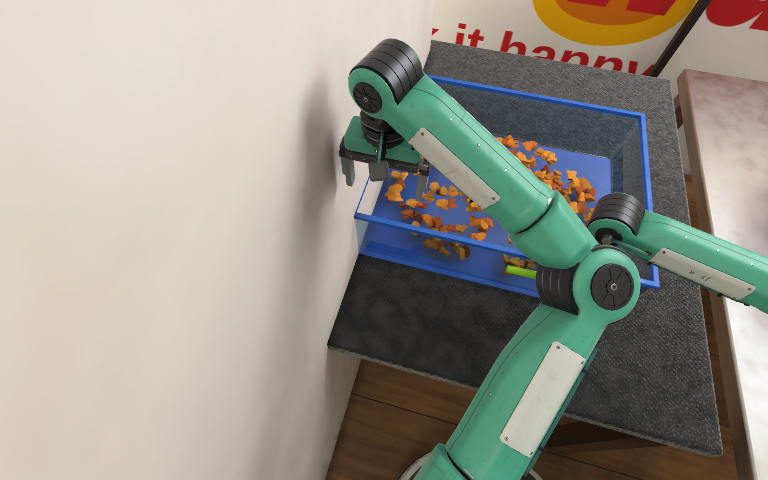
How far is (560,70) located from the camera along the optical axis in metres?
1.42

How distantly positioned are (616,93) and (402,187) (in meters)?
0.88

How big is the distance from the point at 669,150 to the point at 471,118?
1.11 meters

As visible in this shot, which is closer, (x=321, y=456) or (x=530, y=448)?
(x=530, y=448)

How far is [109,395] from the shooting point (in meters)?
0.27

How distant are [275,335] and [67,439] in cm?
32.3

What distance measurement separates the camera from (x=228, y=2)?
29.3cm

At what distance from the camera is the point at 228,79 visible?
0.32m

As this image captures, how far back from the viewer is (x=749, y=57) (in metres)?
1.60

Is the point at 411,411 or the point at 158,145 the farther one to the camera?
the point at 411,411

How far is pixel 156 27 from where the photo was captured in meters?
0.23

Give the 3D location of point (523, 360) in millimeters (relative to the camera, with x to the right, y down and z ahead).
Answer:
(173, 149, 484)

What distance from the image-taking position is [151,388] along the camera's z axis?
1.023 ft

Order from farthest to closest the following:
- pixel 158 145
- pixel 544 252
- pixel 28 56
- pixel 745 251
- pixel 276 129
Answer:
pixel 745 251
pixel 544 252
pixel 276 129
pixel 158 145
pixel 28 56

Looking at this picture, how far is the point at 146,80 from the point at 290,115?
0.21m

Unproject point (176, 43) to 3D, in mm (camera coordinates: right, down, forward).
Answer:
(-135, -127, 253)

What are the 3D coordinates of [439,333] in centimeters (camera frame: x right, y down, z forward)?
(13.2, 22.3, 93.0)

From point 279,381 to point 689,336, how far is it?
0.94 metres

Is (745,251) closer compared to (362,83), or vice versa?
(362,83)

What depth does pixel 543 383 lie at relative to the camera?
0.47 meters

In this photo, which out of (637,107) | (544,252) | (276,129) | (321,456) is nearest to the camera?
(276,129)

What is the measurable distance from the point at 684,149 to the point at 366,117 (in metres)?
2.25

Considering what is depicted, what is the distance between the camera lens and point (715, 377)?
63.90 inches
